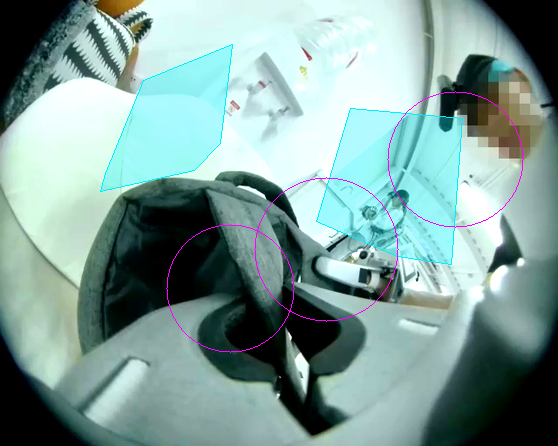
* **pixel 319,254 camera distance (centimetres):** 18.0
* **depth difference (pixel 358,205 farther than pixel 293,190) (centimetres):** 138.6
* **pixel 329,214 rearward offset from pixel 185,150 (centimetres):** 88.9
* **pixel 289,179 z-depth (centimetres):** 111.1
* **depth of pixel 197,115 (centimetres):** 19.7
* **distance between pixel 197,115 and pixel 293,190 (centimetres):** 109.5
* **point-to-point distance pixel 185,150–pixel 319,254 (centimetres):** 30.5
